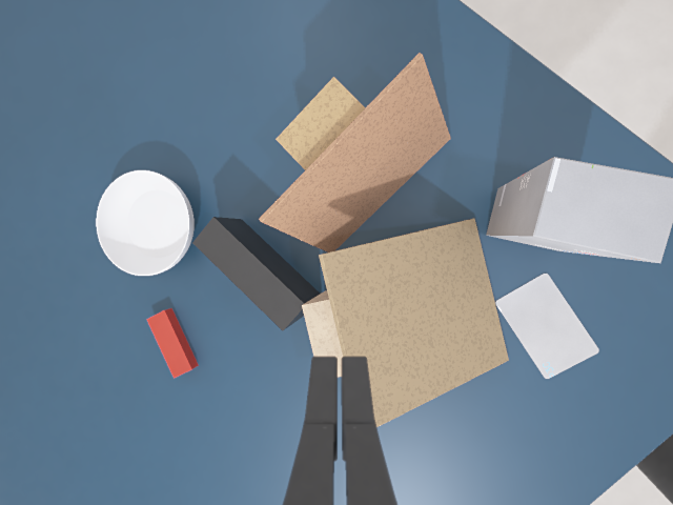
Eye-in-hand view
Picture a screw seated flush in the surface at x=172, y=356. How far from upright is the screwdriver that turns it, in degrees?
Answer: 0
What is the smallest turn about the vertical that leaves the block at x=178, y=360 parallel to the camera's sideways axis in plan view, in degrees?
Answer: 63
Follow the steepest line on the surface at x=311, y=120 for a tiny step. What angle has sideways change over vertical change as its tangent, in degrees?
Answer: 90
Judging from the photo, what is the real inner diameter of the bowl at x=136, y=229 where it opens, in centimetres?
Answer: 10.7
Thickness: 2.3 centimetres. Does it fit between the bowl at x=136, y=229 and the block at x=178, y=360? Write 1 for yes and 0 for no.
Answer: 1
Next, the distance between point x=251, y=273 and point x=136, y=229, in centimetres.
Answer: 17.4
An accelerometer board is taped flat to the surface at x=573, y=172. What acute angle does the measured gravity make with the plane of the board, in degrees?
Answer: 90
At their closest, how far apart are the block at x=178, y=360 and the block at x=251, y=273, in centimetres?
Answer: 9.8
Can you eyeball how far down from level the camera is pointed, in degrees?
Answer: 78
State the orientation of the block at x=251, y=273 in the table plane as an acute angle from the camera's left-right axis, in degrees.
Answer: 42
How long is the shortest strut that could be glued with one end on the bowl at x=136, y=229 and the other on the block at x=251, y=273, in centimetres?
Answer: 2.3
